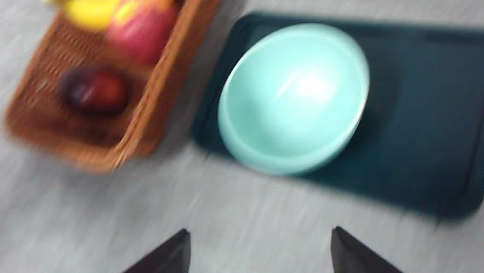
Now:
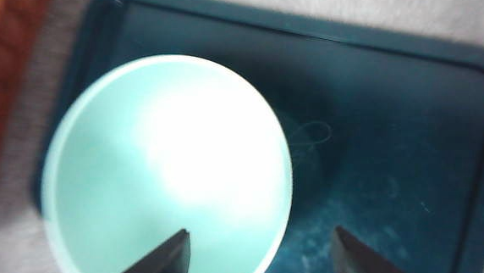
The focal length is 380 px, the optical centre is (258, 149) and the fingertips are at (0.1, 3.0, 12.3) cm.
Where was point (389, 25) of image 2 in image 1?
[427, 23]
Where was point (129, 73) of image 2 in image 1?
[268, 43]
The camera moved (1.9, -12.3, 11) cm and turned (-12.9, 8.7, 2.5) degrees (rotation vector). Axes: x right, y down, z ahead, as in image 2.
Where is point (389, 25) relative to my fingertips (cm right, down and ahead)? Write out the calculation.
Match in image 1: (427, 23)
Lens distortion: small
With the camera's turn undone = (427, 23) rotated by (12.9, -8.7, -2.5) degrees = (368, -78)
Parallax in y = -78 - 25 = -103 px
Pixels from centre = -78 - 149 = -227 px
Depth = (focal length * move down - pixels from centre * move ahead) / parallax = (380 * (-12.3) - (-227) * 11) / (-103) = (-4674 - (-2497)) / (-103) = -2177 / (-103) = 21.1 cm
Right of the camera = (x - centre x) * depth / focal length = (389 - 258) * 21.1 / 380 = 7.3 cm
Down from the camera = (y - centre y) * depth / focal length = (25 - 149) * 21.1 / 380 = -6.9 cm
From the fingertips = (right, down, depth) - fingertips = (7.3, -6.9, 21.1) - (0.1, 3.0, 12.3) = (7.2, -9.9, 8.8) cm
Between the fingers? no
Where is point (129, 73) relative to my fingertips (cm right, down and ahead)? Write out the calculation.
Match in image 1: (268, 43)
Lens distortion: small
With the camera's turn undone = (268, 43) rotated by (12.9, -8.7, -2.5) degrees = (201, -58)
Parallax in y = -58 - 73 = -131 px
Pixels from centre = -58 - 149 = -207 px
Depth = (focal length * move down - pixels from centre * move ahead) / parallax = (380 * (-12.3) - (-207) * 11) / (-131) = (-4674 - (-2277)) / (-131) = -2397 / (-131) = 18.3 cm
Right of the camera = (x - centre x) * depth / focal length = (129 - 258) * 18.3 / 380 = -6.2 cm
Down from the camera = (y - centre y) * depth / focal length = (73 - 149) * 18.3 / 380 = -3.7 cm
From the fingertips = (right, down, depth) - fingertips = (-6.2, -3.7, 18.3) - (0.1, 3.0, 12.3) = (-6.3, -6.7, 6.0) cm
Between the fingers? no
